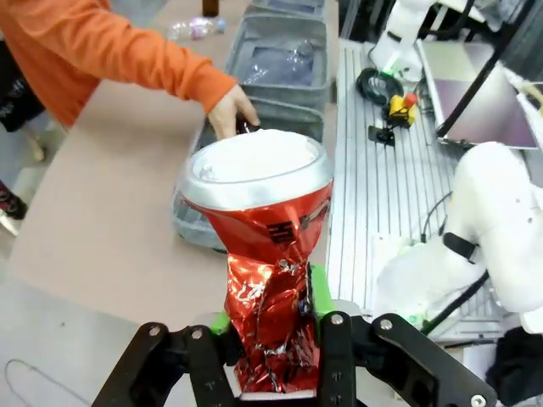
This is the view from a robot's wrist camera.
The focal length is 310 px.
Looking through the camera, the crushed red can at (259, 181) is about 0.10 metres away.
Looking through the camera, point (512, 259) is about 0.31 metres away.
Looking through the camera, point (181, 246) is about 0.50 metres away.
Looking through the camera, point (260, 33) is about 0.73 metres away.
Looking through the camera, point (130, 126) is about 0.60 metres away.
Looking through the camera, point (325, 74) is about 0.61 metres away.
